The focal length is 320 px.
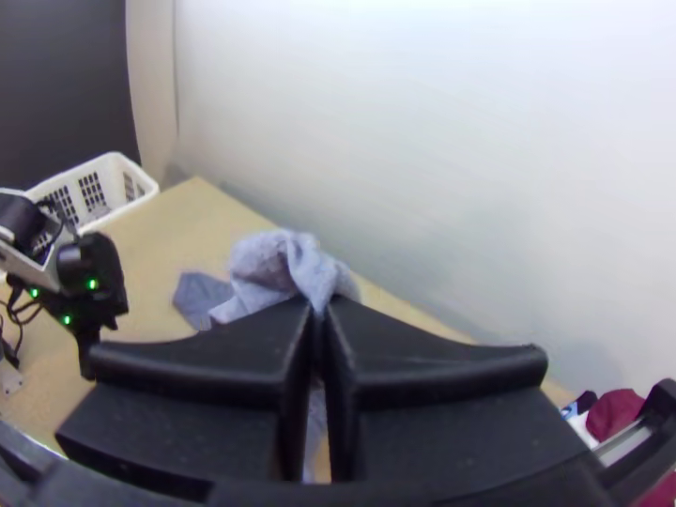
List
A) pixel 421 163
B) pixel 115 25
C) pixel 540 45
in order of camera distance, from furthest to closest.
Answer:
pixel 115 25, pixel 421 163, pixel 540 45

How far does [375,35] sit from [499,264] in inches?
19.83

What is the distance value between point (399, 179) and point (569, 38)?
1.417 ft

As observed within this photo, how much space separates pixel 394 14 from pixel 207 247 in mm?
601

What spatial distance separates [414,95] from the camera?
1.712 ft

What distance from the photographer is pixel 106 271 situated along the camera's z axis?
0.263m

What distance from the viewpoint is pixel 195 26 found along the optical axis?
747 mm

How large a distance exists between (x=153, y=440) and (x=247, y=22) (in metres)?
0.879

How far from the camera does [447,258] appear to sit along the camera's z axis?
25.89 inches

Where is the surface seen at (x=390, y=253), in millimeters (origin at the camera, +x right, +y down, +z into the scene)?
(121, 0, 743)

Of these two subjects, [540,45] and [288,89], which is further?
[288,89]

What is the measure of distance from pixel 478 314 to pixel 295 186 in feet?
1.816

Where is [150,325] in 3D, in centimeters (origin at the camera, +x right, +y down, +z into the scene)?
(-32.4, 13.5, 49.0)

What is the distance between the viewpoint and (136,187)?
2.799ft

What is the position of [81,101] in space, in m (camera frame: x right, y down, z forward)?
(-1.246, -0.695, 1.059)

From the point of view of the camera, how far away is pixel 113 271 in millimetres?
272

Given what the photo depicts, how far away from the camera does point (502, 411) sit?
0.126 ft

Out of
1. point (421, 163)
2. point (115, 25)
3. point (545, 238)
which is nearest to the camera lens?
point (545, 238)

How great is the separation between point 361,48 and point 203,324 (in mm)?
586

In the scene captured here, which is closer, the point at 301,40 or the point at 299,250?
the point at 299,250

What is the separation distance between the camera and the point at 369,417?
40mm

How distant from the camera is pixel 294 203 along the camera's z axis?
2.825ft

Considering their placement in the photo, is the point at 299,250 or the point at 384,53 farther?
the point at 384,53
